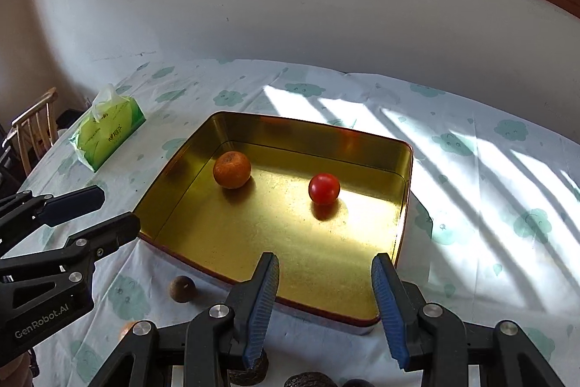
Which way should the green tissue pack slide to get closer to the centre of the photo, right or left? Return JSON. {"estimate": "right"}
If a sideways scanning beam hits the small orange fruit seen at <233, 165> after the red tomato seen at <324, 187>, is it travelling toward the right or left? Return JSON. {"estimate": "left"}
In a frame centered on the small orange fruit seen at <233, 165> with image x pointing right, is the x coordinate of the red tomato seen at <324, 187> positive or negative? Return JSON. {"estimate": "positive"}
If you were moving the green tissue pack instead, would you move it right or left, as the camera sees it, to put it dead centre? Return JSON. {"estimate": "right"}
